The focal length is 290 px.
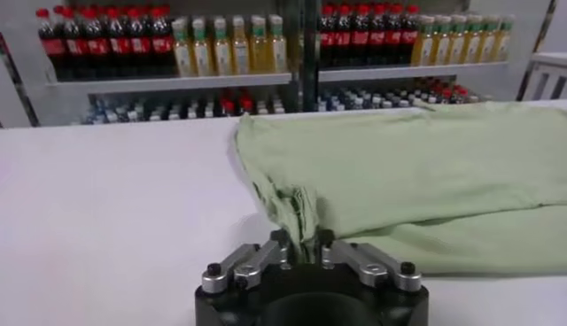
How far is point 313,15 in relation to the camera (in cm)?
98.6

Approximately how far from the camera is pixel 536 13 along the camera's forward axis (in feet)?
3.810

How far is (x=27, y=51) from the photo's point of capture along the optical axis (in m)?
0.973

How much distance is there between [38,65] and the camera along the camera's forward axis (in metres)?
1.014

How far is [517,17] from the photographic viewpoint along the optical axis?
1.221 m

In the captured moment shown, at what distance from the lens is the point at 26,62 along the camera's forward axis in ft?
3.211

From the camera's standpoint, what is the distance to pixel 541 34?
3.712 ft
